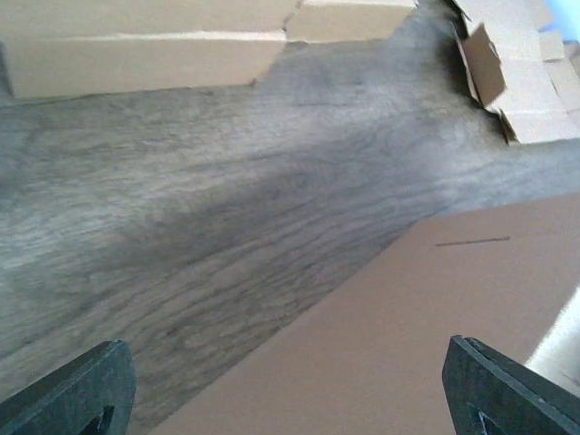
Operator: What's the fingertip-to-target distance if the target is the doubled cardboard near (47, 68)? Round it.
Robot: 0.23 meters.
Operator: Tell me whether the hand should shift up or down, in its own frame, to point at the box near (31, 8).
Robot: Up.
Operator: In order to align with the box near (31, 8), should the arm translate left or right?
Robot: Left.
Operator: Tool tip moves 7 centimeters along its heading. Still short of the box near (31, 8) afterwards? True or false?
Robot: True.
